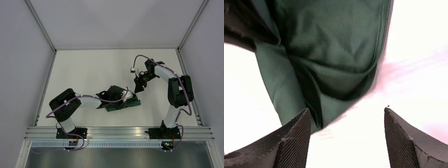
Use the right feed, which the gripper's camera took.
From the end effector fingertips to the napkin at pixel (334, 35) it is 11 centimetres.
